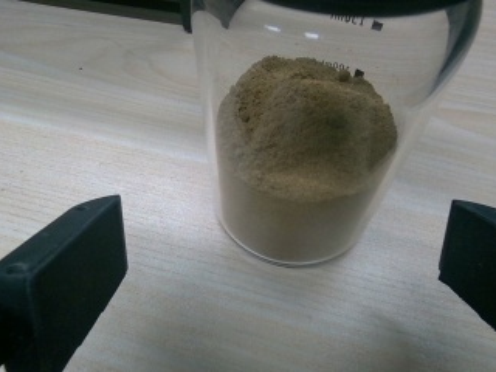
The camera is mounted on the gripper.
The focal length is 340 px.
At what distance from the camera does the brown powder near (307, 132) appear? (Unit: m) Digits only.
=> 0.094
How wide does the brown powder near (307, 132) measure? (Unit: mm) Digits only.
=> 58
